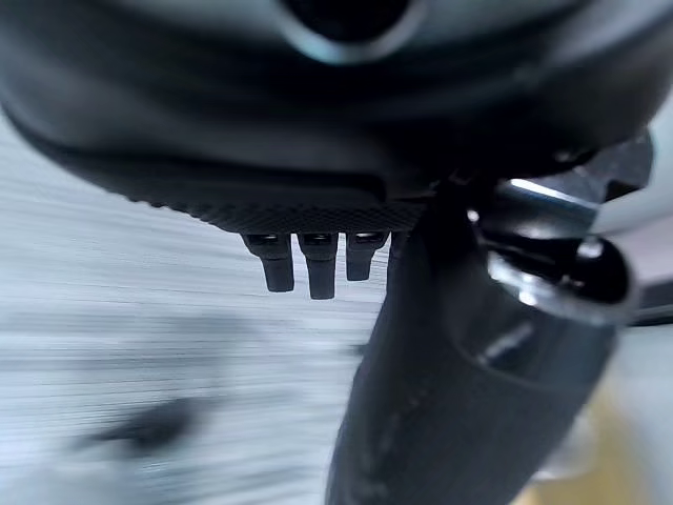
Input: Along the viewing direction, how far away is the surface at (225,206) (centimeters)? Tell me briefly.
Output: The surface at (225,206) appears at a camera distance of 6.8 centimeters.
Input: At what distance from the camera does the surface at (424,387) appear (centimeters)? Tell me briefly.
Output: The estimated depth of the surface at (424,387) from the camera is 6.4 centimeters.
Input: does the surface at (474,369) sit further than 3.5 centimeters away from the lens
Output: Yes
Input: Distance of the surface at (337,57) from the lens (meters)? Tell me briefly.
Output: In this image, the depth of the surface at (337,57) is roughly 0.042 meters.
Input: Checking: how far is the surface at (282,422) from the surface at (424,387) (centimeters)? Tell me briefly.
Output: Between the surface at (282,422) and the surface at (424,387), the distance is 53.8 centimeters.
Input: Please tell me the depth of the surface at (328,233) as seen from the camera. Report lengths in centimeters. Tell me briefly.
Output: The camera sees the surface at (328,233) at a depth of 10.7 centimeters.
